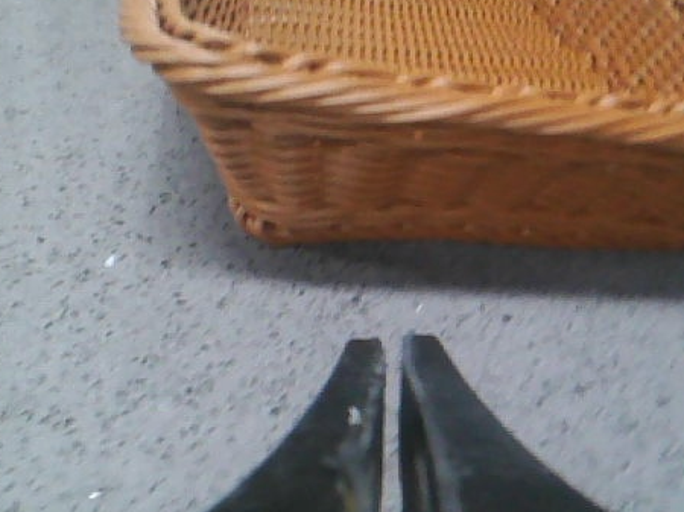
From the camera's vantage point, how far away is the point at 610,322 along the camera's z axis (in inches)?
8.99

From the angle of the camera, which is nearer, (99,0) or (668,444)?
(668,444)

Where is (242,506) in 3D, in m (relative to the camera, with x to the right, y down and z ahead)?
(-0.009, 0.023, 0.071)

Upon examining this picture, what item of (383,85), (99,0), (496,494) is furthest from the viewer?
(99,0)

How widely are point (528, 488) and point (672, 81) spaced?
287mm

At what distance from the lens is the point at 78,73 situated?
302mm

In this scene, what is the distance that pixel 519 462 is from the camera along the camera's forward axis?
0.076m

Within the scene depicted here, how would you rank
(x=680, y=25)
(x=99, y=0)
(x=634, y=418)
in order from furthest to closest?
(x=99, y=0) > (x=680, y=25) > (x=634, y=418)

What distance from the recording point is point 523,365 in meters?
0.209

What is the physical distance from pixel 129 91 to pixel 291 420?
16.8cm

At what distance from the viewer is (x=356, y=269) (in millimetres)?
231

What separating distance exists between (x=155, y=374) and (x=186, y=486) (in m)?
0.033

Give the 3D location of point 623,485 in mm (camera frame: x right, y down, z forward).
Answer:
(68, 55, 181)

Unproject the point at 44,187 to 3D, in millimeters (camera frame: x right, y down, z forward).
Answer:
(-92, -21, 239)

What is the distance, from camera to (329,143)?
19.3 cm

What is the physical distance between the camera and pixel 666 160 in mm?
202

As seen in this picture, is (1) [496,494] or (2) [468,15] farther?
(2) [468,15]

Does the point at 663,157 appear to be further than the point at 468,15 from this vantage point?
No

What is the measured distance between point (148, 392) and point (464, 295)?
97 mm

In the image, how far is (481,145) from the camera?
190mm

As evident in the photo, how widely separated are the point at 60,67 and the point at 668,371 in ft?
0.815

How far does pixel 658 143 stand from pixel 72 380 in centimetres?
15.5

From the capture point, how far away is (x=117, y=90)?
0.967ft
